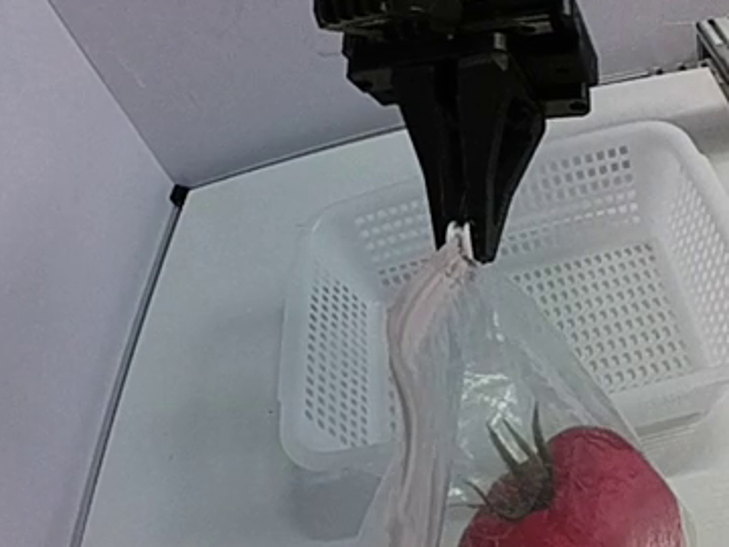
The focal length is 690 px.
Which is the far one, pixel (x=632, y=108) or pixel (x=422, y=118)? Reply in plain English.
Pixel (x=632, y=108) sits farther back.
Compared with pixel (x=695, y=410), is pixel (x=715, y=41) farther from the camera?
Yes
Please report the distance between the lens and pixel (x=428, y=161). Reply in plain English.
I'd estimate 272 millimetres.
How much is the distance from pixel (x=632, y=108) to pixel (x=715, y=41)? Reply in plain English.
About 154 millimetres apart.
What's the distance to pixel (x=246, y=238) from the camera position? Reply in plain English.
That's 819 millimetres.
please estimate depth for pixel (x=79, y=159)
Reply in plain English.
The depth is 782 millimetres.
